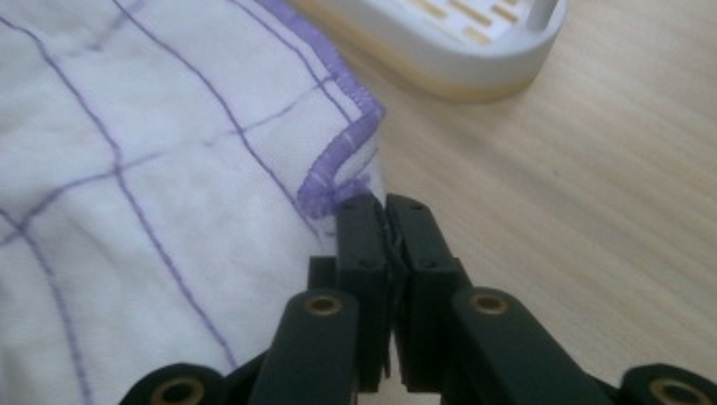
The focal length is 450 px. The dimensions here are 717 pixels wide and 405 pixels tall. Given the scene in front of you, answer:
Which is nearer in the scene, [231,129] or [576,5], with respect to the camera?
[231,129]

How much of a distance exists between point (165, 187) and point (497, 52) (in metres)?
0.12

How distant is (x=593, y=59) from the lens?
19.3 cm

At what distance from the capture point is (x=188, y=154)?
15.8 centimetres

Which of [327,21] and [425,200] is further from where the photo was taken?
[327,21]

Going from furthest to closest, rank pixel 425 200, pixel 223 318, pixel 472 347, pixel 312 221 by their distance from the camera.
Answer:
pixel 425 200
pixel 312 221
pixel 223 318
pixel 472 347

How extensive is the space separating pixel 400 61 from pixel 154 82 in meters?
0.10

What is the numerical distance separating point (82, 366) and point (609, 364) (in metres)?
0.14

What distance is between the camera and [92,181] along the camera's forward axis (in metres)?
0.14

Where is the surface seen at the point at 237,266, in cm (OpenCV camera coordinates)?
(-3.4, 1.8, 12.7)

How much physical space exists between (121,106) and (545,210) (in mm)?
161

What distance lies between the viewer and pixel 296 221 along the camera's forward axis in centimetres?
13.7

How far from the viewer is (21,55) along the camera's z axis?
0.18 metres

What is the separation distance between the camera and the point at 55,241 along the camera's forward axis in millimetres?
132

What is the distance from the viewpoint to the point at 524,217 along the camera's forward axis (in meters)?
0.16

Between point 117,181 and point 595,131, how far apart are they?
17.3cm

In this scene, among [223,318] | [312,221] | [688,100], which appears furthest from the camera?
[688,100]

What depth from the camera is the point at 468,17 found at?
0.612 ft

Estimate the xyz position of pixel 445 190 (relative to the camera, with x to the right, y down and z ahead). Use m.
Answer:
(0.031, -0.004, 0.163)

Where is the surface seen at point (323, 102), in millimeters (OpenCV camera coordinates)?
(-13, -37, 166)

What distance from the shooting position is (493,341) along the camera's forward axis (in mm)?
63

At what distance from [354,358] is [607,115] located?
0.16 metres

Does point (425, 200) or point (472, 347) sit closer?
point (472, 347)
